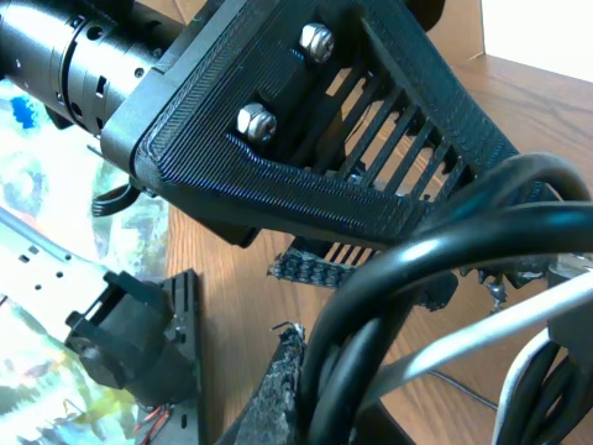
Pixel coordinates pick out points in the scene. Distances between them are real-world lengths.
Point (x=489, y=349) and point (x=16, y=72) are 40.8 centimeters apart.
By my estimate, point (x=430, y=110) is 8.1 centimeters from the camera.
Relative to the camera, point (x=108, y=326) sits at a depth of 35.4 centimeters.
Measured in 3D, the distance from point (x=108, y=326) to point (x=147, y=381) is 7.2 centimeters.
